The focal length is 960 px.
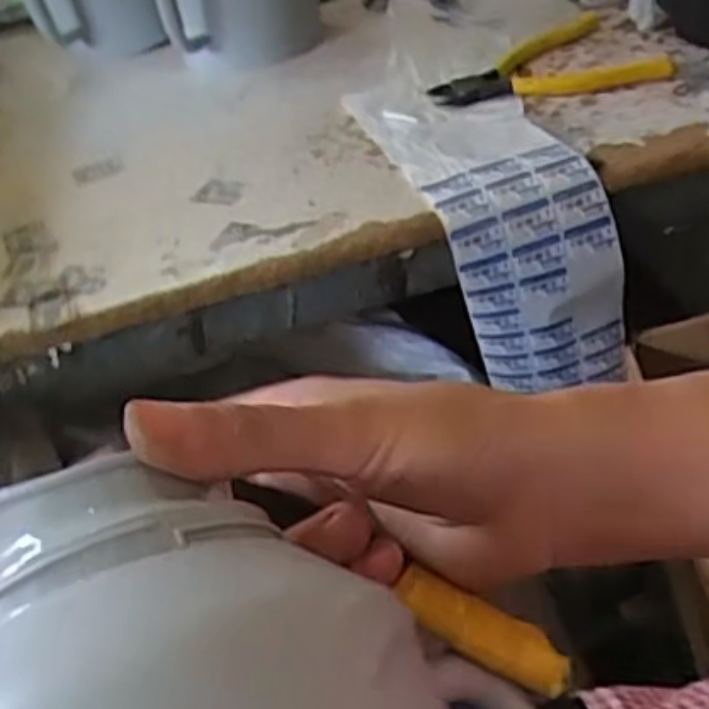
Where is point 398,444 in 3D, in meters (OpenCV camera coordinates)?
(0.013, 0.025, 0.275)

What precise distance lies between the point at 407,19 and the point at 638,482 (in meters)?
0.64

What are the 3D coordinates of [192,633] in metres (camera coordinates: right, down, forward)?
(-0.033, 0.057, 0.203)

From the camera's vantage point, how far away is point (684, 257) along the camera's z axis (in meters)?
1.23

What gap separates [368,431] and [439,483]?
27 millimetres

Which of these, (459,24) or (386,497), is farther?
(459,24)

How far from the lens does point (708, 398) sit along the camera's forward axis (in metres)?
0.32

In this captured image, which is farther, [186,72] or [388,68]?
[186,72]

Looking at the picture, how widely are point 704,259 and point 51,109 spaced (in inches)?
33.02

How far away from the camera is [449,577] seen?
307 millimetres

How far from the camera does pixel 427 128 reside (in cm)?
68.7

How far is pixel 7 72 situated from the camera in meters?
0.94

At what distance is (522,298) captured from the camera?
0.63 m

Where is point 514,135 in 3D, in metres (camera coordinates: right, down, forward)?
(0.112, -0.154, 0.661)

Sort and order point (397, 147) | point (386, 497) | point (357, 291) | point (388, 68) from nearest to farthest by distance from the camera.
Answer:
1. point (386, 497)
2. point (357, 291)
3. point (397, 147)
4. point (388, 68)

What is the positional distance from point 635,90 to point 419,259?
22.3 cm

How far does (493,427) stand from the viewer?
0.28 meters

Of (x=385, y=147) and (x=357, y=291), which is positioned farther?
(x=385, y=147)

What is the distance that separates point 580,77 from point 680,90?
80 millimetres

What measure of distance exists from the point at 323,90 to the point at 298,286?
0.822 ft

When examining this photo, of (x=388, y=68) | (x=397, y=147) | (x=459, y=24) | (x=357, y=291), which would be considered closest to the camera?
(x=357, y=291)

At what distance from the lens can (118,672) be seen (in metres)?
0.20

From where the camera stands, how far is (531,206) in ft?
1.96
